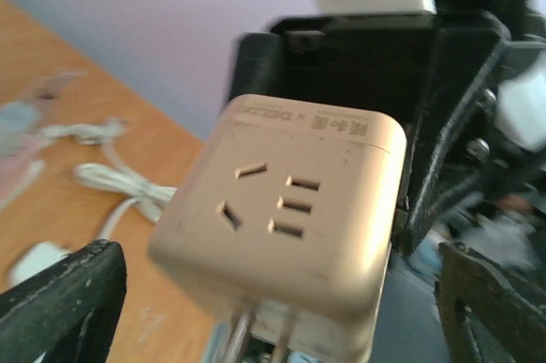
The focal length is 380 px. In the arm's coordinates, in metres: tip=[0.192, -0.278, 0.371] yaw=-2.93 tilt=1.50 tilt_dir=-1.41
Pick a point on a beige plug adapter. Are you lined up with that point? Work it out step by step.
Beige plug adapter: pixel (273, 231)
Where the gripper would land, going straight down: (278, 262)
Gap right in the picture ≈ -0.009 m
Gap up in the picture ≈ -0.002 m
Picture right, in the arm's axes = (cos(yaw), sin(yaw)) = (cos(-2.93), sin(-2.93)) = (-0.978, -0.210)
Picture up, in the arm's axes = (-sin(yaw), cos(yaw)) = (0.210, -0.978)
Move = gap right × picture right + gap up × picture up = -0.009 × (-0.978, -0.210) + (-0.002) × (0.210, -0.978) = (0.008, 0.004) m
Goal = tip + move = (0.192, -0.278) + (0.008, 0.004) = (0.200, -0.274) m
Distance to move = √(0.008² + 0.004²) = 0.009 m
Lined up (within 0.02 m)? 0.009 < 0.02, so yes
